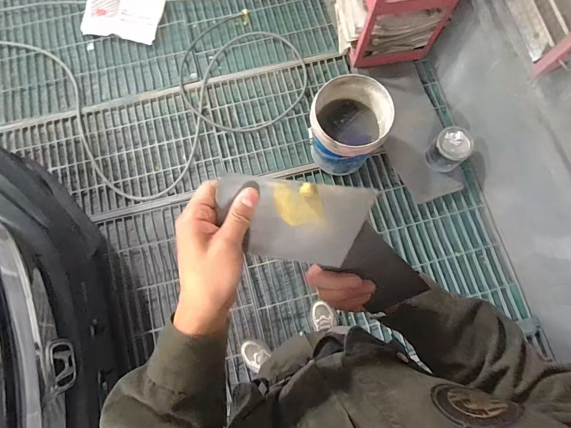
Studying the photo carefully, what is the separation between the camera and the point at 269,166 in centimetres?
163.6

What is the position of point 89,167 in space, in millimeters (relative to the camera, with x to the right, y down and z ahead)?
(-968, -229, 1682)

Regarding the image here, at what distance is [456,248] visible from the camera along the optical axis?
1.549 metres

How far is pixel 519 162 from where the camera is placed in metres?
1.317

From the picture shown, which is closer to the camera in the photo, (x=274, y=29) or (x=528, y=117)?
(x=528, y=117)

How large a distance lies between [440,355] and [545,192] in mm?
1190

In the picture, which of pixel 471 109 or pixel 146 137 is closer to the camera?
pixel 471 109

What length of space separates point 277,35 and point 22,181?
133.1 centimetres

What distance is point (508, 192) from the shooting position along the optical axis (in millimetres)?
1411

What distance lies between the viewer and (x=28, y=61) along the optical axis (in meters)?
1.791

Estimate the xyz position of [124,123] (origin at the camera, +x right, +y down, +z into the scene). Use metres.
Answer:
(-0.809, -0.453, 1.711)

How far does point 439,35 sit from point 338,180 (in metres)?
0.792

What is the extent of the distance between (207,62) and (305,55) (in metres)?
0.503

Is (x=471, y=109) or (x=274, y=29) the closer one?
(x=471, y=109)

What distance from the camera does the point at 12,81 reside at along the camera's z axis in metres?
1.777

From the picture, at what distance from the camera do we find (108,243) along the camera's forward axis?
1.566 m

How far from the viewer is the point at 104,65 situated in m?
1.794

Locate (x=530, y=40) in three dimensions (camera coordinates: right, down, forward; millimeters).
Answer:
(762, -542, 1062)

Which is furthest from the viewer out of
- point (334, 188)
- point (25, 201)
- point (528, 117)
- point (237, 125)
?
point (237, 125)

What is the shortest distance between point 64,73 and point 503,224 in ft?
7.417

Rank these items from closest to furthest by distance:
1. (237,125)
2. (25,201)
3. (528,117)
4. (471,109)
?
(25,201), (528,117), (471,109), (237,125)

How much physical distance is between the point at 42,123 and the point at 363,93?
1587mm

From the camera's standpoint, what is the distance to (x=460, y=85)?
1515 mm
